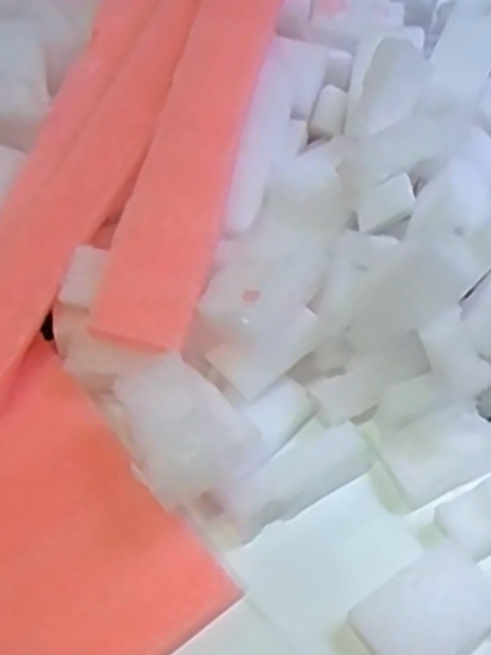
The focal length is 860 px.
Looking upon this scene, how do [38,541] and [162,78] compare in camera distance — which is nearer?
[38,541]

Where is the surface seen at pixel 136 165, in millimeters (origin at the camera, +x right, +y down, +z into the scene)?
(-51, -77, 416)

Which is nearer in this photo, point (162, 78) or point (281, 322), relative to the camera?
point (281, 322)

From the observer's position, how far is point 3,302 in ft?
1.289

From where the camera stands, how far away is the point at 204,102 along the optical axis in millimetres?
428

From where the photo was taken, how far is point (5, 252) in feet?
1.346

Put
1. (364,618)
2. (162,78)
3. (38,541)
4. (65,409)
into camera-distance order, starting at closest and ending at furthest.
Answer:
(364,618) → (38,541) → (65,409) → (162,78)

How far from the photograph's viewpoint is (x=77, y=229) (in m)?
0.413

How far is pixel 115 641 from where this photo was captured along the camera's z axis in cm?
32.0

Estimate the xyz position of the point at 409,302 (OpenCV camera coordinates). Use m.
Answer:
(0.067, -0.010, 0.352)

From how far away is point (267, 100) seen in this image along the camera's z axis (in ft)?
1.429

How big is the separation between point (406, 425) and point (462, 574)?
0.069 meters

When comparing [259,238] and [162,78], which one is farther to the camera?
[162,78]

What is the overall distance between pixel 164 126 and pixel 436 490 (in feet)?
0.701

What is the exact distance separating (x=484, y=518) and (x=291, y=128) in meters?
0.218

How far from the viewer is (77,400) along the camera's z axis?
391mm

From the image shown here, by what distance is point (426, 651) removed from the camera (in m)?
0.310

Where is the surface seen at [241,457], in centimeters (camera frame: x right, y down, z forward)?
(-0.2, 5.5, 36.2)

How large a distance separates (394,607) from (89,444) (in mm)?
148

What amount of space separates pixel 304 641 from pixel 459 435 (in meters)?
0.106

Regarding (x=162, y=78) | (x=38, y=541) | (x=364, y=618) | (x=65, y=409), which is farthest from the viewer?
(x=162, y=78)

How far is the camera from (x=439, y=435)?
1.185ft

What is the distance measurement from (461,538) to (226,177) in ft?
0.647
